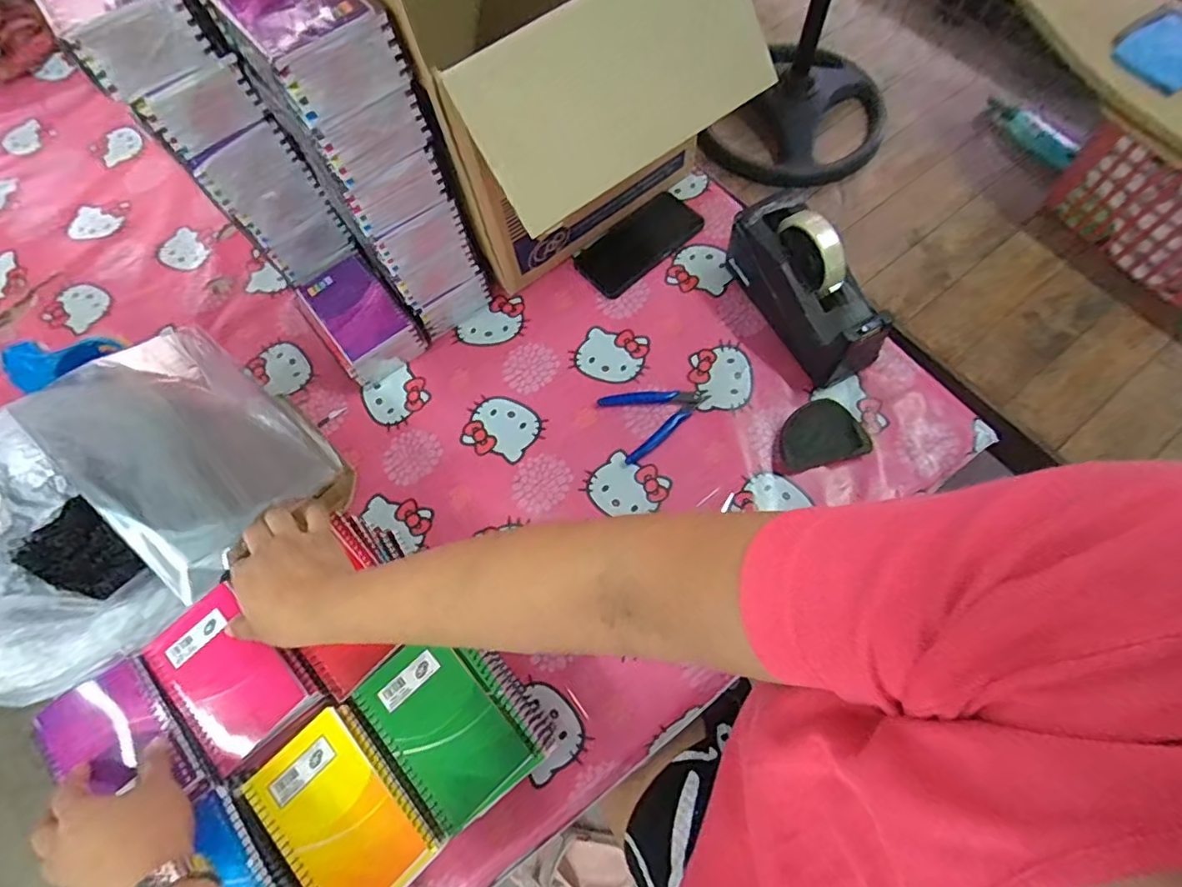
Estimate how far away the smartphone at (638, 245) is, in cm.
74.3
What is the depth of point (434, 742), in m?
0.455
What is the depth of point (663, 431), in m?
0.659
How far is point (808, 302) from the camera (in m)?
0.592
